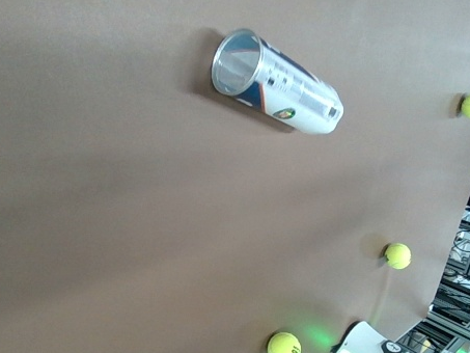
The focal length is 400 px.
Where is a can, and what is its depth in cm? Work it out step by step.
Pixel: (250, 72)
Endpoints: (260, 110), (294, 62)
Span in the image = √((294 - 260)² + (110 - 62)²) = 59 px
Real span ≈ 7.1 cm
Depth = focal length · real span / span in the image = 400 · 7.1 / 59 = 48.1 cm
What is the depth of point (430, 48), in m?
0.854
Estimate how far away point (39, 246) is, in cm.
42.0
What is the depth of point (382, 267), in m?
1.111
